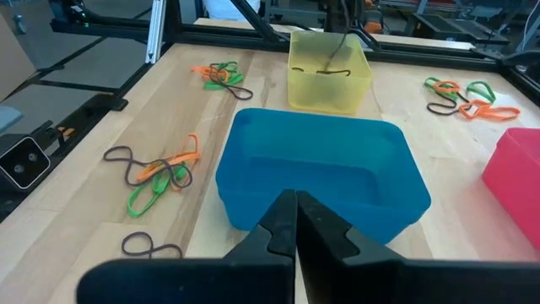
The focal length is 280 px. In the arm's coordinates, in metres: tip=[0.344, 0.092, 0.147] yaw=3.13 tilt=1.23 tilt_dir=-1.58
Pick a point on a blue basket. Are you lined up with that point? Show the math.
Blue basket: pixel (340, 157)
Spot straight below the gripper: below the image
Offset right in the image ≈ 0.077 m
Offset up in the image ≈ 0.189 m
Image right, in the arm's axes = (cos(yaw), sin(yaw)) = (cos(3.13), sin(3.13)) = (-1.000, 0.012)
Image up, in the arm's axes = (-sin(yaw), cos(yaw)) = (-0.012, -1.000)
Move = offset right × image right + offset up × image up = 0.077 × (-1.000, 0.012) + 0.189 × (-0.012, -1.000) = (-0.079, -0.188) m
New position = tip + move = (0.344, 0.092) + (-0.079, -0.188) = (0.265, -0.096) m
Distance to move = √((-0.079)² + (-0.188)²) = 0.204 m
Lined up (within 0.02 m)? 0.204 ≥ 0.02, so no
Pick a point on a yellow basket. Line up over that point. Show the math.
Yellow basket: pixel (321, 92)
Spot straight below the gripper: below the image
Offset right in the image ≈ 0.066 m
Offset up in the image ≈ 0.308 m
Image right, in the arm's axes = (cos(yaw), sin(yaw)) = (cos(3.13), sin(3.13)) = (-1.000, 0.012)
Image up, in the arm's axes = (-sin(yaw), cos(yaw)) = (-0.012, -1.000)
Move = offset right × image right + offset up × image up = 0.066 × (-1.000, 0.012) + 0.308 × (-0.012, -1.000) = (-0.070, -0.307) m
New position = tip + move = (0.344, 0.092) + (-0.070, -0.307) = (0.274, -0.215) m
Distance to move = √((-0.070)² + (-0.307)²) = 0.315 m
Lined up to begin with (within 0.02 m)? 0.315 ≥ 0.02, so no
